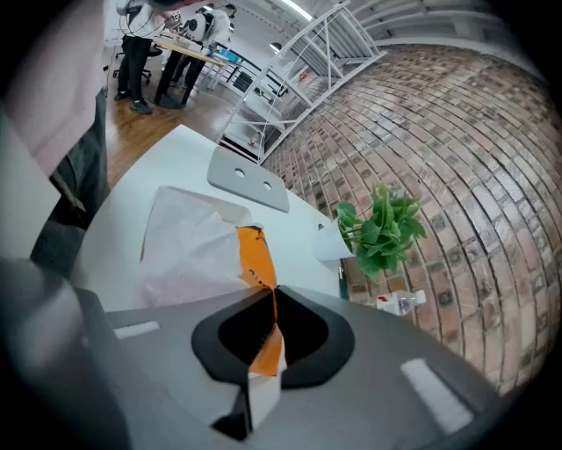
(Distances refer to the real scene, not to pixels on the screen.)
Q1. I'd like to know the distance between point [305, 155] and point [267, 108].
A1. 103.2 centimeters

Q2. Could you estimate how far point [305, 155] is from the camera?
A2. 84.9 centimeters

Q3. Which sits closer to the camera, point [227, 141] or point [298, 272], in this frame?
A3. point [298, 272]

